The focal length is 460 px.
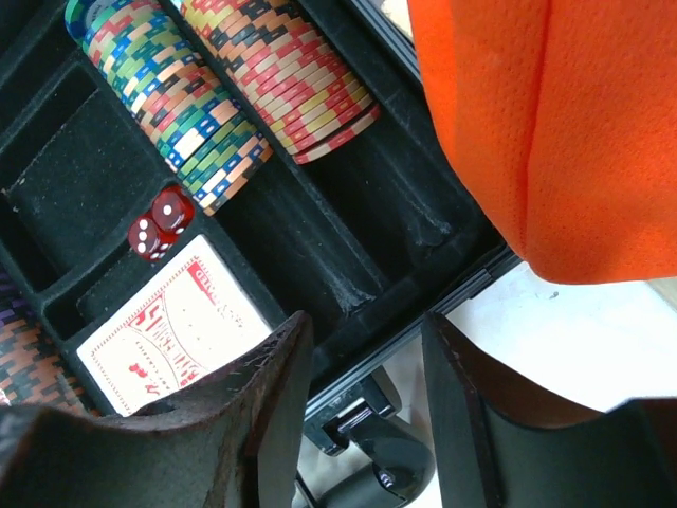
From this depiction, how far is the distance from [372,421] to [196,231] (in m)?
0.112

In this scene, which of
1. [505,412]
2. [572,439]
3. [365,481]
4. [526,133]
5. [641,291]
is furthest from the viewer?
[365,481]

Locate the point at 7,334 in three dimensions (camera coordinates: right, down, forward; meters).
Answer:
(-0.155, 0.038, 0.228)

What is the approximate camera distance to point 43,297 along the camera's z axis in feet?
0.783

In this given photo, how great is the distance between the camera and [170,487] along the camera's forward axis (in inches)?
2.10

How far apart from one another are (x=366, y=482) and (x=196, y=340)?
0.096 meters

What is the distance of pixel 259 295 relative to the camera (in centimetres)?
19.8

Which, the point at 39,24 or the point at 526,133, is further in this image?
the point at 39,24

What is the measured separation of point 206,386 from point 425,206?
12.4 centimetres

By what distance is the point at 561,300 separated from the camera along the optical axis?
7.13 inches

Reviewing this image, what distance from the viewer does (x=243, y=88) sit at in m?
0.179

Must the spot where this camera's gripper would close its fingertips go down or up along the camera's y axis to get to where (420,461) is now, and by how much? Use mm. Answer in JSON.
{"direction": "down", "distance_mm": 65}

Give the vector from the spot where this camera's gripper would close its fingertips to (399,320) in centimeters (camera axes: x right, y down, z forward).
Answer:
(1.5, 0.5, 3.6)

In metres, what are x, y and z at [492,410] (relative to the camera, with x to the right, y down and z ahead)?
(0.023, 0.024, 0.067)

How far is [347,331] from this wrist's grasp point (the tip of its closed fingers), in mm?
38

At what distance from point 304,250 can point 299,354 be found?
3.57 inches

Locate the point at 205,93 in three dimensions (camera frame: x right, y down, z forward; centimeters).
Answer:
(-5.3, -6.4, 18.8)

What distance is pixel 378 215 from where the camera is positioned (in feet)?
0.633

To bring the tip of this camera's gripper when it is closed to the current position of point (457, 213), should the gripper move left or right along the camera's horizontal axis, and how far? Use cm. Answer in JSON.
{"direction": "right", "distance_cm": 3.8}

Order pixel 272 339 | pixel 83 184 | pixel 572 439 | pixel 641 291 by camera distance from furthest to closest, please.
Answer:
1. pixel 83 184
2. pixel 641 291
3. pixel 272 339
4. pixel 572 439

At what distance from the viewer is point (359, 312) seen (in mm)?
185

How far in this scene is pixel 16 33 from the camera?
21.4 cm

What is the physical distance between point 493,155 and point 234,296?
0.138 meters

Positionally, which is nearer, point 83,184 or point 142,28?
point 142,28

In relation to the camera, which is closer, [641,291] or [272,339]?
[272,339]

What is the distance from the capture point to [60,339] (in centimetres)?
23.5

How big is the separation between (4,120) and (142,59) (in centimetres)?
9.8
